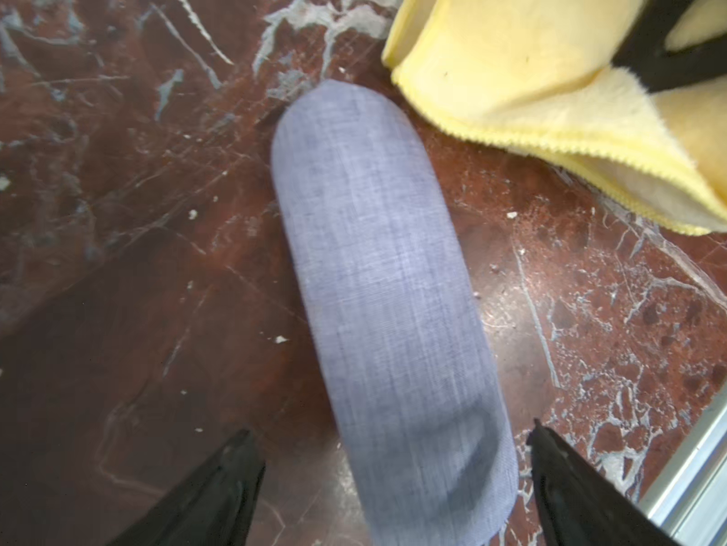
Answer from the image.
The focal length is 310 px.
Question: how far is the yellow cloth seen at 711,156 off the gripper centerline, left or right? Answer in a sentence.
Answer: Laterally, the yellow cloth seen at 711,156 lies away from the gripper tips by 3.9 in right.

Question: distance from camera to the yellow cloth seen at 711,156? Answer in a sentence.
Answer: Relative to the camera, the yellow cloth seen at 711,156 sits at a depth of 3.7 in.

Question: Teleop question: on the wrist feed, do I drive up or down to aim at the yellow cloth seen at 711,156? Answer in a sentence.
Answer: To point right at the yellow cloth seen at 711,156, the image-frame shift for the gripper is up.

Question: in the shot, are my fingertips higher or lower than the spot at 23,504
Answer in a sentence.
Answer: In the shot, the fingertips appear higher than the spot at 23,504.

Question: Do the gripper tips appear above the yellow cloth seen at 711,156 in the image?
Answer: No.

